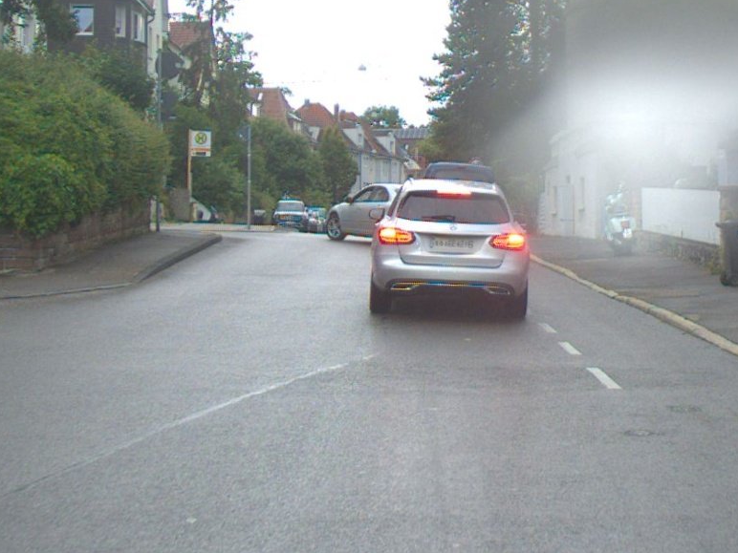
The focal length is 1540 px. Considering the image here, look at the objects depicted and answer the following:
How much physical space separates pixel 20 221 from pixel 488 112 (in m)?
32.1

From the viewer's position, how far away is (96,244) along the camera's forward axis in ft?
87.7

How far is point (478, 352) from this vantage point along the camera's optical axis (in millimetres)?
13596

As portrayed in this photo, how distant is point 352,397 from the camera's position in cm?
1097

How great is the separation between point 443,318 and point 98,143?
31.4 feet

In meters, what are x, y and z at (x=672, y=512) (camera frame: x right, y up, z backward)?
(1.43, -1.06, -7.24)

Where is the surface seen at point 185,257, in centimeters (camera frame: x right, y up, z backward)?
(-311, 32, -2695)

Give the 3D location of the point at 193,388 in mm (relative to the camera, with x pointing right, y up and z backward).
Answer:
(-1234, -753, -11217)

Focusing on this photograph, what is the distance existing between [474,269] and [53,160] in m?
8.88

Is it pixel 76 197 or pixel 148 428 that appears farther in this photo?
pixel 76 197

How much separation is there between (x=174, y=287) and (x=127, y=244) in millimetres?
7622

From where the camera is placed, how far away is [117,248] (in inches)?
1044

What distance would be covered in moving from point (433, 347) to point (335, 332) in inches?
60.0

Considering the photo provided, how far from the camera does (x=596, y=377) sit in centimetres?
1207

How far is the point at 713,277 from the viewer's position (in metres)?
23.4

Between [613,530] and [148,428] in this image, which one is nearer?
[613,530]

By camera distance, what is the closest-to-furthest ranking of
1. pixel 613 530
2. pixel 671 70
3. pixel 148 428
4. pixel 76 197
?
pixel 613 530 < pixel 148 428 < pixel 76 197 < pixel 671 70

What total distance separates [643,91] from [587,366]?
101 feet

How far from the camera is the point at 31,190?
22541mm

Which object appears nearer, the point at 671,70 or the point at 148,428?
the point at 148,428

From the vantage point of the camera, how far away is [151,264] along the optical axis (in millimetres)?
23911

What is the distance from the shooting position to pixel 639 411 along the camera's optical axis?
33.6 ft

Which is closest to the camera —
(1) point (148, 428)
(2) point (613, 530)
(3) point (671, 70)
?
(2) point (613, 530)
